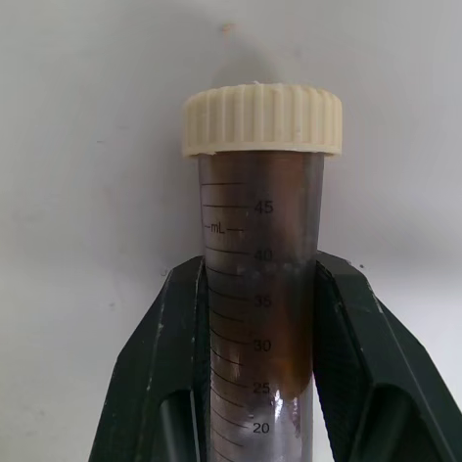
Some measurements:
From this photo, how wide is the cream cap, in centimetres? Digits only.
1.2
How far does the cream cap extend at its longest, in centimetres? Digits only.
3.1
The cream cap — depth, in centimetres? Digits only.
6.9
